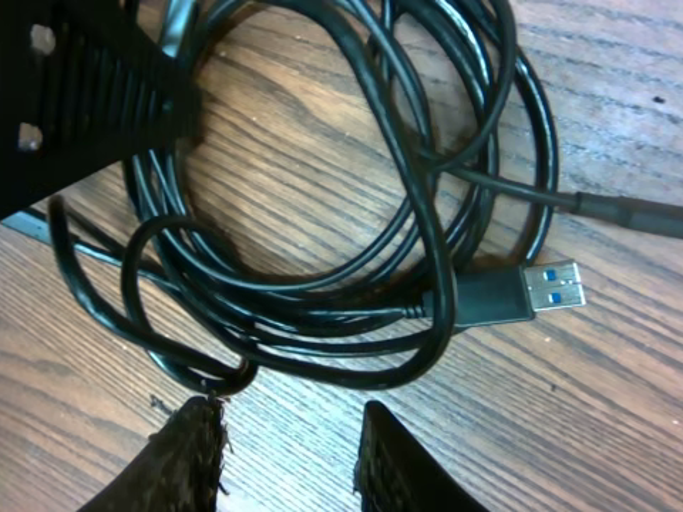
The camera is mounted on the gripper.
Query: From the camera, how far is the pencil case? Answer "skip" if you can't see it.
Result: skip
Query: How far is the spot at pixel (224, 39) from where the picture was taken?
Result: Roughly 16.1 cm.
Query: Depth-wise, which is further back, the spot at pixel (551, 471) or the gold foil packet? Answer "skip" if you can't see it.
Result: skip
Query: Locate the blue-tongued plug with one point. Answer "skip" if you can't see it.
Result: (527, 292)
